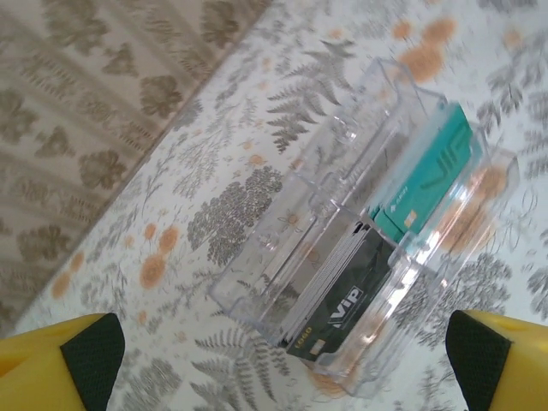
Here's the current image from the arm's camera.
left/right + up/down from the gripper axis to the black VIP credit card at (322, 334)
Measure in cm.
right by 2.7, down by 9.4
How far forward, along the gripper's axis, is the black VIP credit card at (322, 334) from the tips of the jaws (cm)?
8.6
